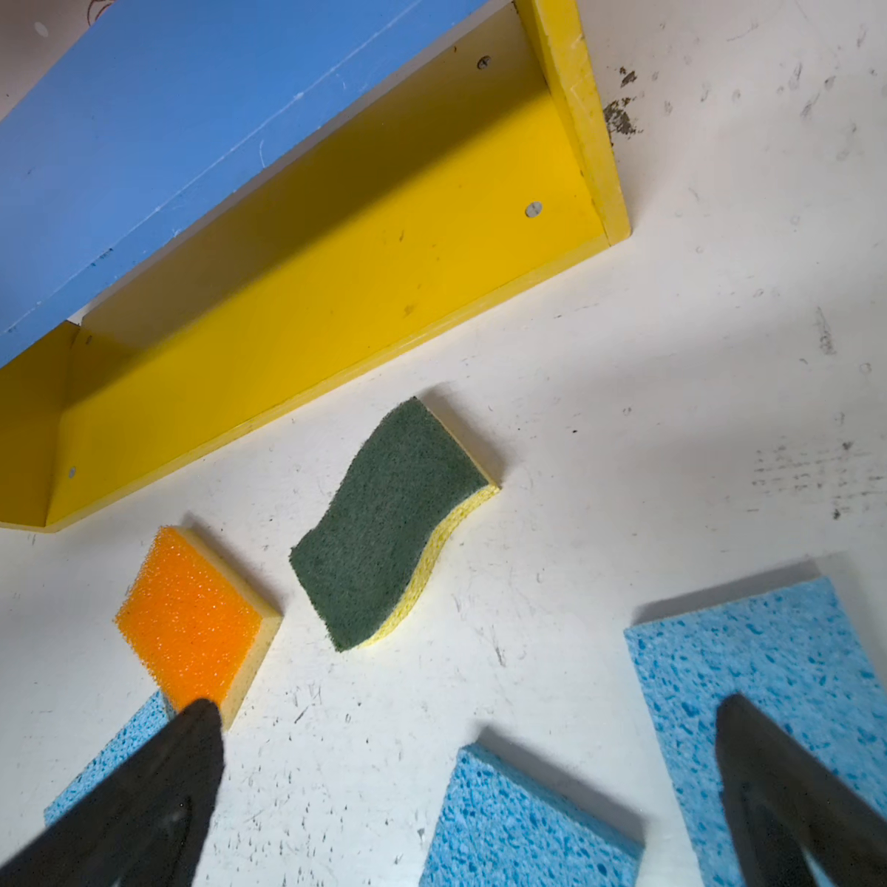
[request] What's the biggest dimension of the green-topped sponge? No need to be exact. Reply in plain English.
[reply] The longest measurement of the green-topped sponge is around 11 cm.
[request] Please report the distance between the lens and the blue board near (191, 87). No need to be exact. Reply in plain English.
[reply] The range from the camera to the blue board near (191, 87) is 21 cm.
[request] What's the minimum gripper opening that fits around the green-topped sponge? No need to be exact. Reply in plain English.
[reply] The green-topped sponge is roughly 6 cm across.
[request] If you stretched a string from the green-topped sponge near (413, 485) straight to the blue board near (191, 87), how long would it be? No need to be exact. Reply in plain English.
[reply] The straight-line distance between the green-topped sponge near (413, 485) and the blue board near (191, 87) is 19 cm.
